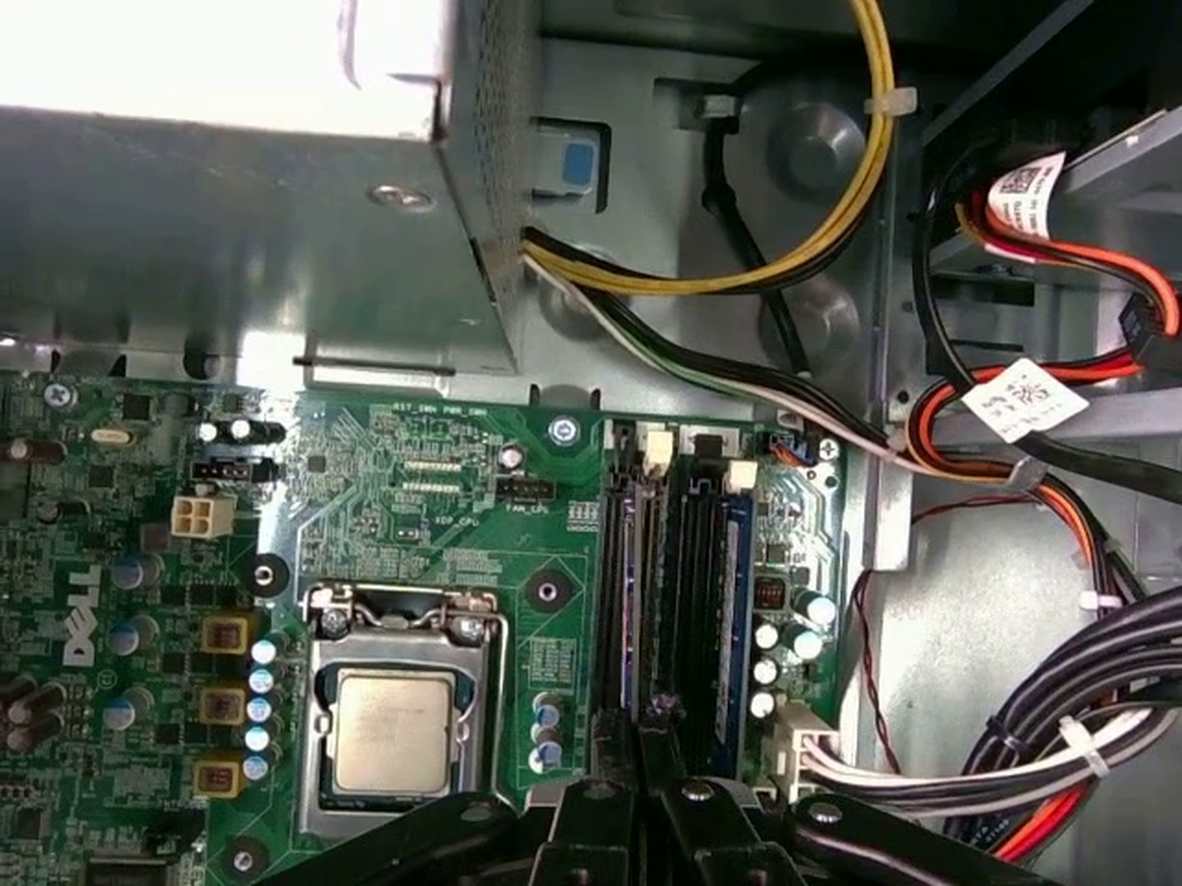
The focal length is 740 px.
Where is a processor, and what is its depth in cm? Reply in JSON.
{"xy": [392, 731], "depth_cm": 18.8}
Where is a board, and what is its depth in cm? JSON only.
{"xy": [464, 482], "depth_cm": 19.6}
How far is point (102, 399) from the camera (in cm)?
19.1
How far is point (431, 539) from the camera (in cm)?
19.5
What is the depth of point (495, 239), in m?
0.106
